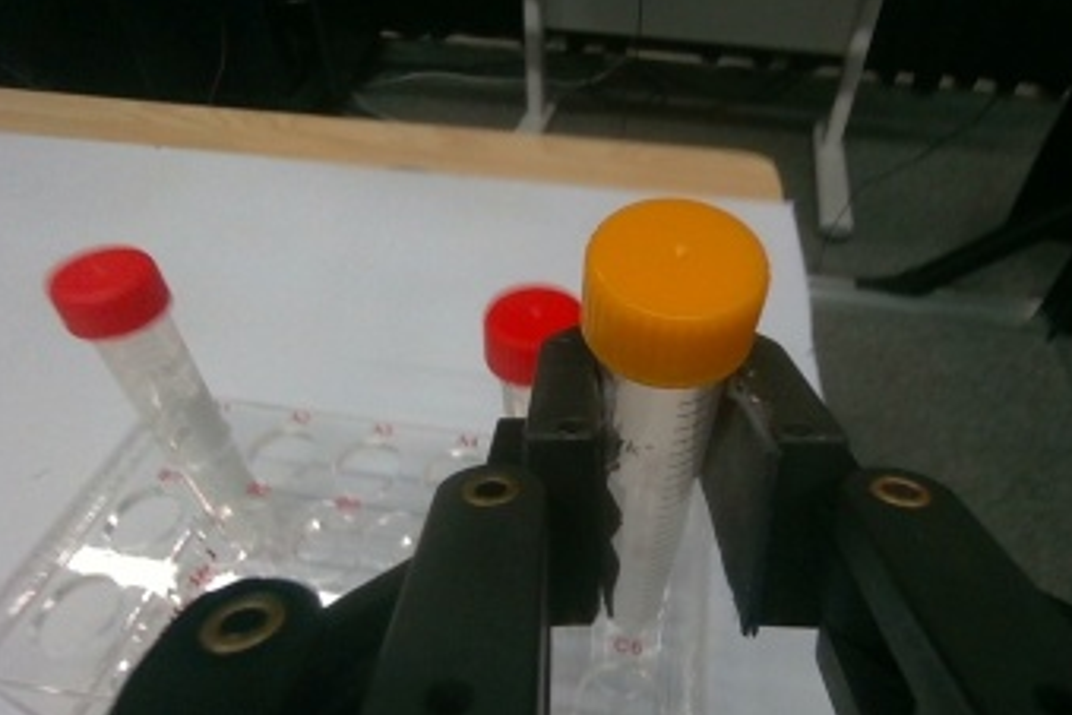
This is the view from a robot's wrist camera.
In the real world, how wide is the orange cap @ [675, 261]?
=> It's about 1.7 cm across.
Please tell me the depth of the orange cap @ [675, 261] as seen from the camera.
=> Around 6.6 cm.
